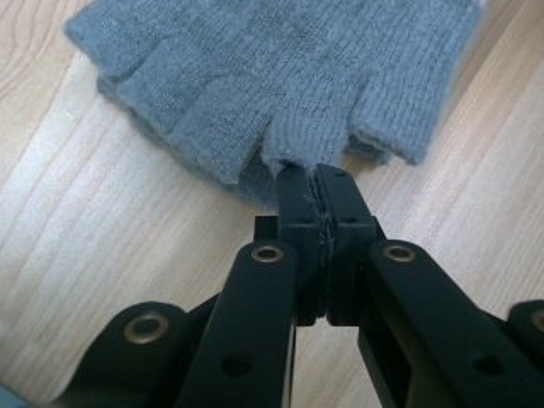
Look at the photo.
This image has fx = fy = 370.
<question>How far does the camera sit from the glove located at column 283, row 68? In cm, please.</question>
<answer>14.1 centimetres</answer>
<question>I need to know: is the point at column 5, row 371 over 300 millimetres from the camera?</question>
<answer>No</answer>
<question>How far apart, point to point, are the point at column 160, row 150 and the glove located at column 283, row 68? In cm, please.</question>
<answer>5.9 centimetres</answer>
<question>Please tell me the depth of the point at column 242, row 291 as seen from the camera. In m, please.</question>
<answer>0.066 metres</answer>
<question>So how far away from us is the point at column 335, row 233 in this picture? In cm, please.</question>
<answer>8.4 centimetres</answer>
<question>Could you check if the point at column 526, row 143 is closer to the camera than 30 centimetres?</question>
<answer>Yes</answer>
